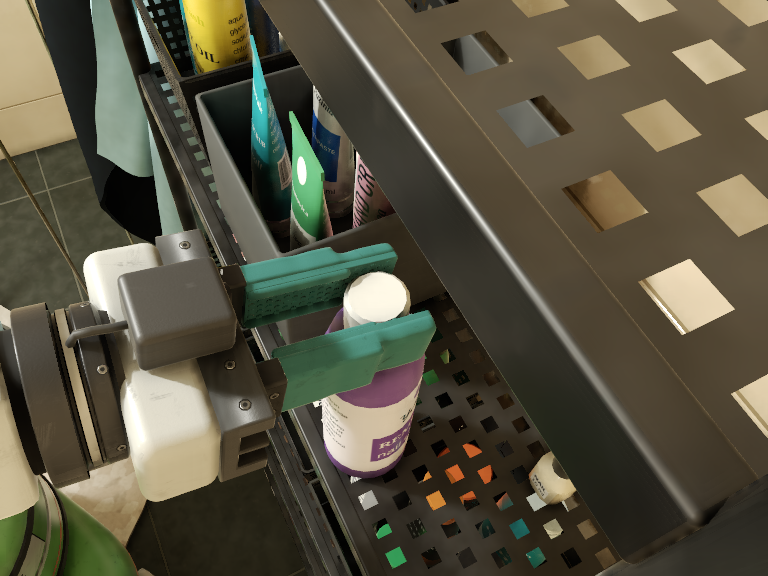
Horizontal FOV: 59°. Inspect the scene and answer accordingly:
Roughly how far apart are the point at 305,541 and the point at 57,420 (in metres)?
0.959

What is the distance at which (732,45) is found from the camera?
0.131 m

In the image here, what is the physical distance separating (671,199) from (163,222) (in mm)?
862

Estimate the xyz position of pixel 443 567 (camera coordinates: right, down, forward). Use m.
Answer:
(0.037, 0.175, 0.421)

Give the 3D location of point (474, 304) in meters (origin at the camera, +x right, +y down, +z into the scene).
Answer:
(0.016, 0.003, 0.116)

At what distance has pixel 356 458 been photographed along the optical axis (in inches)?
16.25

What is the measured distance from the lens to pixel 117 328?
24.1 centimetres

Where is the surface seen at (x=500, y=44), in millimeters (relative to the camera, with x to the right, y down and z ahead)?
(22, -46, 128)

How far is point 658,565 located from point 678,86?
0.273ft

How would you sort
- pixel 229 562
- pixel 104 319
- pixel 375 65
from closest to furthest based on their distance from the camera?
pixel 375 65, pixel 104 319, pixel 229 562

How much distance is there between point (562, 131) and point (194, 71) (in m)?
0.334

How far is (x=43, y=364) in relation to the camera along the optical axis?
0.752 feet

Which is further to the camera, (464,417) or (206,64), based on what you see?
(206,64)

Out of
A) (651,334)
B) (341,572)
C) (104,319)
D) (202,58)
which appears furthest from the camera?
(341,572)

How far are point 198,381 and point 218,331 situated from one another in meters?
0.021

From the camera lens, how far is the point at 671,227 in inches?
4.15

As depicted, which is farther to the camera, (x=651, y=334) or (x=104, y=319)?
(x=104, y=319)

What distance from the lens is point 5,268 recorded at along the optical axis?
1874 mm

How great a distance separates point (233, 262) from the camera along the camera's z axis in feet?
1.763

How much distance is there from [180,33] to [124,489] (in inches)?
47.99

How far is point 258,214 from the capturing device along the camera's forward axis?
0.410m

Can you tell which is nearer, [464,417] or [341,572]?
[464,417]

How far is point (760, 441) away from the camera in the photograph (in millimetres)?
87
